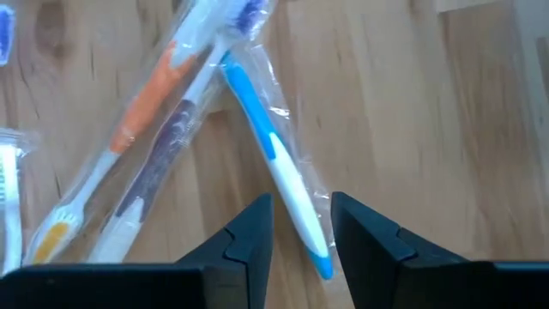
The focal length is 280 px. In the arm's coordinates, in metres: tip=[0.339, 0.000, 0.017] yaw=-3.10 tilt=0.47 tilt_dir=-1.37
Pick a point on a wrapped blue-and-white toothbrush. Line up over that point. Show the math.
Wrapped blue-and-white toothbrush: at (276, 163)
Going straight down, the gripper lands at: (306, 199)
Offset right in the picture ≈ -0.013 m
Offset up in the picture ≈ 0.016 m
Picture right, in the arm's axes = (cos(yaw), sin(yaw)) = (cos(-3.10), sin(-3.10)) = (-0.999, -0.042)
Picture up, in the arm's axes = (-sin(yaw), cos(yaw)) = (0.042, -0.999)
Move = offset right * picture right + offset up * picture up = -0.013 * (-0.999, -0.042) + 0.016 * (0.042, -0.999) = (0.014, -0.015) m
New position = tip + move = (0.339, 0.000) + (0.014, -0.015) = (0.353, -0.015) m
Length of the move = sqrt(0.014^2 + (-0.015)^2) = 0.021 m
Lined up before the move (within 0.02 m)? 0.021 >= 0.02, so no
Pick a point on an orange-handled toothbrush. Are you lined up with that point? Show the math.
Orange-handled toothbrush: at (129, 136)
Going straight down, the gripper lands at: (306, 199)
Offset right in the picture ≈ -0.085 m
Offset up in the picture ≈ 0.029 m
Picture right, in the arm's axes = (cos(yaw), sin(yaw)) = (cos(-3.10), sin(-3.10)) = (-0.999, -0.042)
Picture up, in the arm's axes = (-sin(yaw), cos(yaw)) = (0.042, -0.999)
Move = offset right * picture right + offset up * picture up = -0.085 * (-0.999, -0.042) + 0.029 * (0.042, -0.999) = (0.086, -0.025) m
New position = tip + move = (0.339, 0.000) + (0.086, -0.025) = (0.425, -0.025) m
Length of the move = sqrt(0.086^2 + (-0.025)^2) = 0.090 m
Lined up (within 0.02 m)? 0.090 >= 0.02, so no
